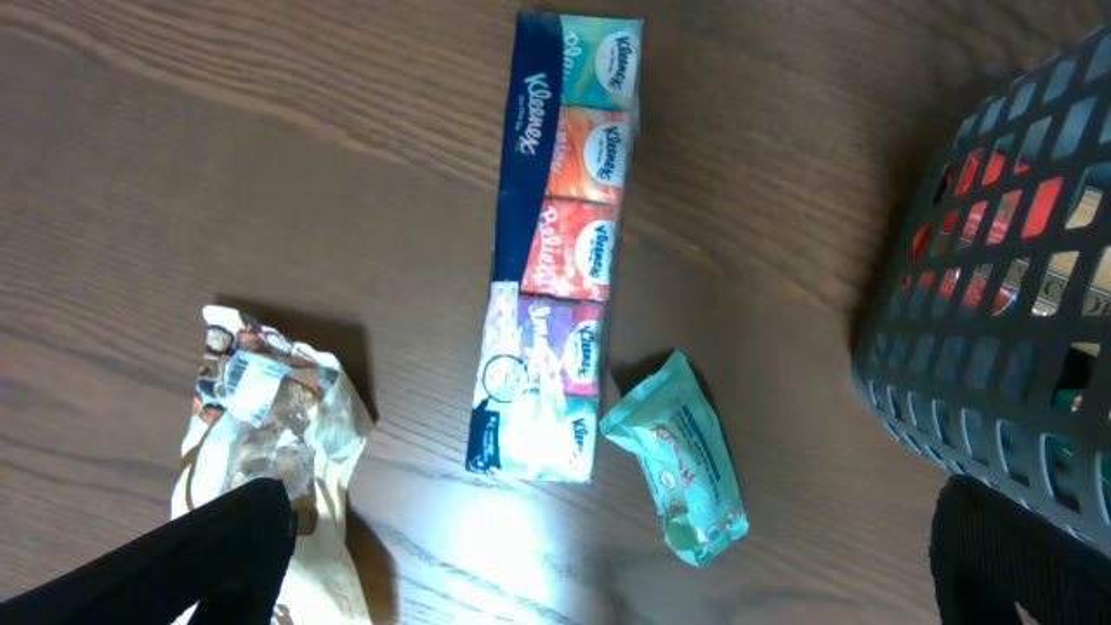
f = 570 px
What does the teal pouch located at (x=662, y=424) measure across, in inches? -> About 2.2 inches
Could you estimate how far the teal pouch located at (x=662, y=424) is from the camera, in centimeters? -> About 33.0 centimeters
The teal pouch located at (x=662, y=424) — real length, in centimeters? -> About 11.5 centimeters
